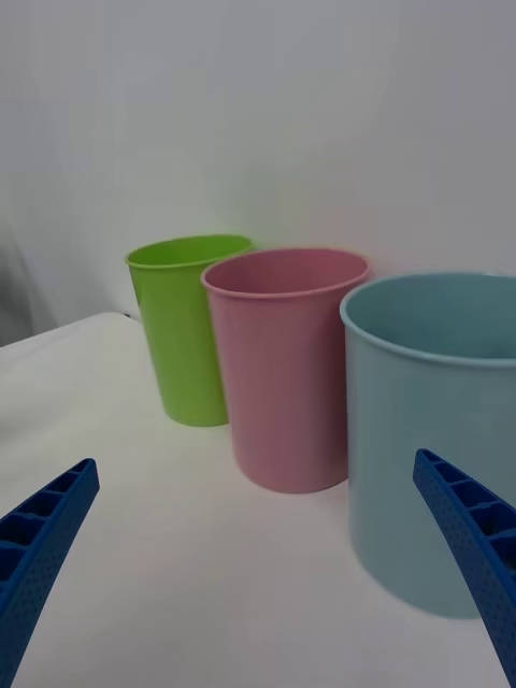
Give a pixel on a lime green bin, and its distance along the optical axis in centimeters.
(x=185, y=323), 50 cm
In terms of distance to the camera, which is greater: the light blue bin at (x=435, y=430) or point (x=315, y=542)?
point (x=315, y=542)
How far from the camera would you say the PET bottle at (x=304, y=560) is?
not in this picture
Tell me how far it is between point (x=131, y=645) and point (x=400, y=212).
44 cm
